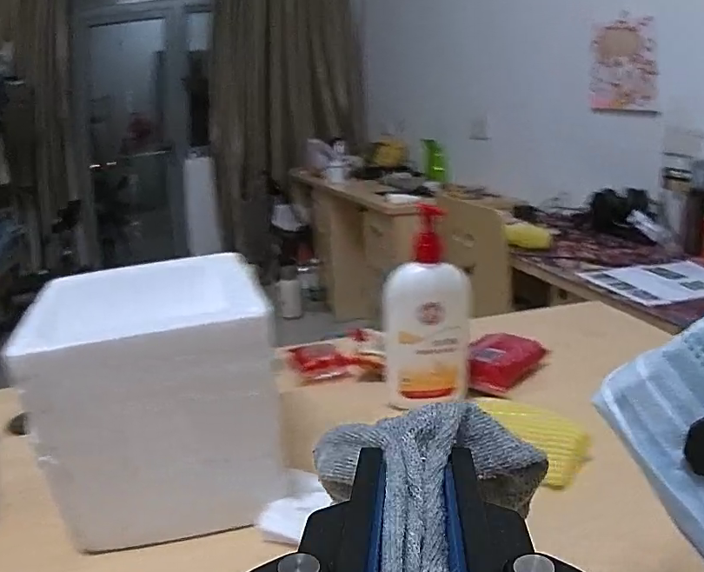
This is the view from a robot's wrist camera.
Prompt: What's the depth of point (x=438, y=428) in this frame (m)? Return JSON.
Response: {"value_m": 0.13}

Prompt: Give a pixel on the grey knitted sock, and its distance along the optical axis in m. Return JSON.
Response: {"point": [421, 556], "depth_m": 0.10}

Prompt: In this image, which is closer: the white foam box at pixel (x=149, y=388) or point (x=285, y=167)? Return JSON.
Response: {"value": "white foam box at pixel (x=149, y=388)"}

